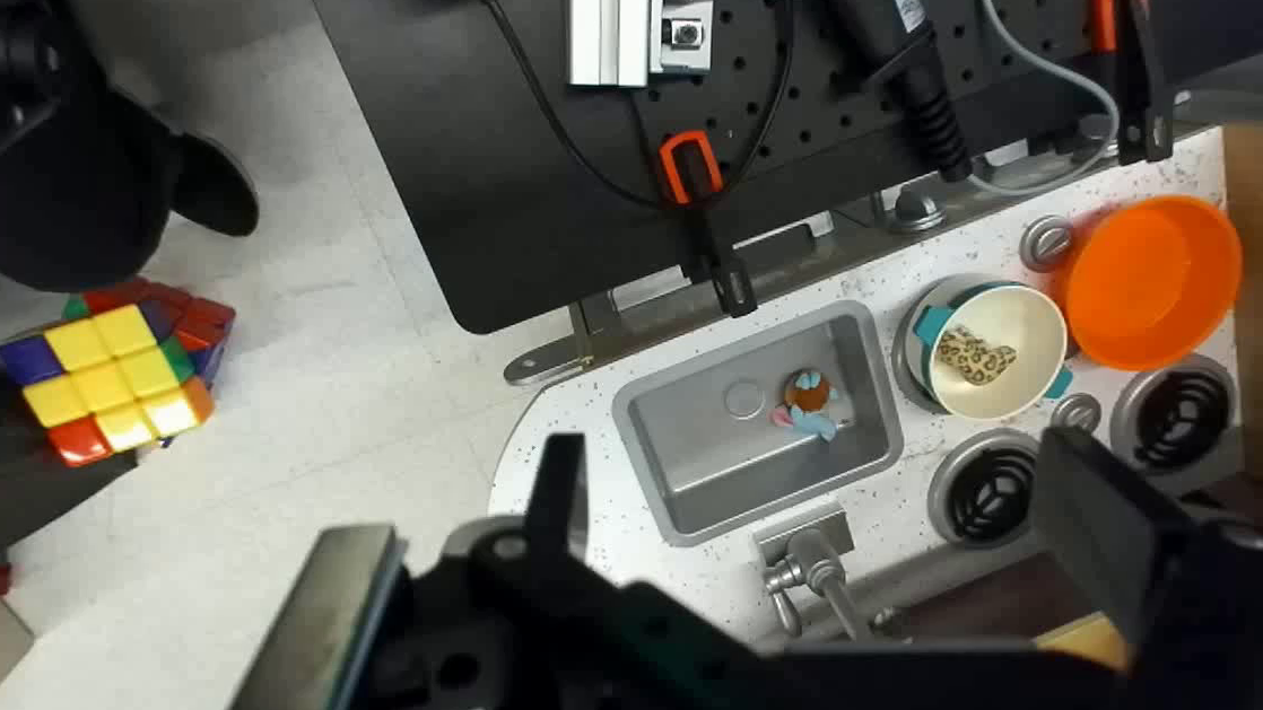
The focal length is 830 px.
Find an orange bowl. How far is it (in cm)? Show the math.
Position in the image: (1150, 282)
Opposite edges: (1096, 225), (1207, 335)
Apparent span = √((1207 - 1096)² + (335 - 225)²) = 156 px
Actual span ≈ 15.0 cm
Distance = focal length × actual span / apparent span = 830 × 15.0 / 156 = 79.8 cm
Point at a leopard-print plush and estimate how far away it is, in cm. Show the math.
Position in the image: (964, 350)
Opposite edges: (939, 342), (1003, 371)
Apparent span = √((1003 - 939)² + (371 - 342)²) = 70 px
Actual span ≈ 6.8 cm
Distance = focal length × actual span / apparent span = 830 × 6.8 / 70 = 80.6 cm
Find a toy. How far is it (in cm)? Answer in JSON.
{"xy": [115, 370], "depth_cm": 109.8}
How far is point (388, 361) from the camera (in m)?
1.370
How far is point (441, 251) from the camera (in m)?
0.501
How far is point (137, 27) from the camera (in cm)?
113.3
